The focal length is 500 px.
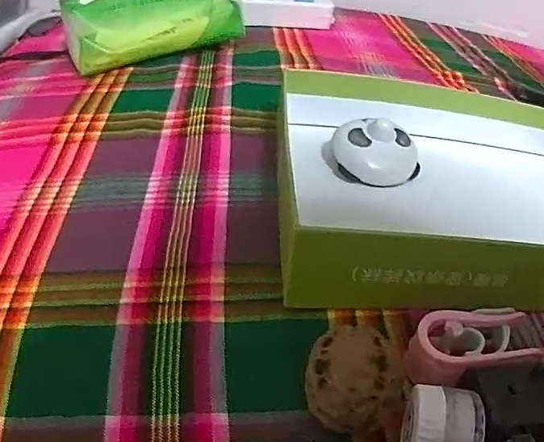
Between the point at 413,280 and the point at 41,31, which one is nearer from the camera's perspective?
the point at 413,280

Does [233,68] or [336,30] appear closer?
[233,68]

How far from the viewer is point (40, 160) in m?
0.252

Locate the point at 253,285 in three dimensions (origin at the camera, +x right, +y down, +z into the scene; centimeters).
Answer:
(-0.7, 2.3, 18.4)

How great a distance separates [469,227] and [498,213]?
25 mm

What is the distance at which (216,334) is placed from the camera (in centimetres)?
16.6

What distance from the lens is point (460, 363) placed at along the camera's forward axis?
0.137m

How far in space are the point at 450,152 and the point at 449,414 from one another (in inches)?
7.69

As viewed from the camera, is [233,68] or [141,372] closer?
[141,372]

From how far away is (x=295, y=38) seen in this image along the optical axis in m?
0.435

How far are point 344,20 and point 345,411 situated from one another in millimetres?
476

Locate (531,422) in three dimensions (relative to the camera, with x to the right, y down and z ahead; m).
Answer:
(0.073, 0.057, 0.119)

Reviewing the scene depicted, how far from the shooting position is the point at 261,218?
21.6 cm

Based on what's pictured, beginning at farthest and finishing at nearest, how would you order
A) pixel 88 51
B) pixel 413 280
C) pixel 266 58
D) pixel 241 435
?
pixel 266 58, pixel 88 51, pixel 413 280, pixel 241 435

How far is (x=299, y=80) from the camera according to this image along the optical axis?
270 mm

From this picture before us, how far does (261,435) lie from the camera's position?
136mm

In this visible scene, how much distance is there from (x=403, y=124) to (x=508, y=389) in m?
0.189

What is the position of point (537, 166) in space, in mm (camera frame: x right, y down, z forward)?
(163, -40, 280)

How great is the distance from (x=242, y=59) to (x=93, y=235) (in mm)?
220

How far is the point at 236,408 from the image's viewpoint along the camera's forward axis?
143 millimetres

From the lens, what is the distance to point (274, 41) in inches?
16.65

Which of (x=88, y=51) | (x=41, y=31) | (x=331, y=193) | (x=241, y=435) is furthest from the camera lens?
(x=41, y=31)

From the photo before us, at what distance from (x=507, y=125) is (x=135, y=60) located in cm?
26.5
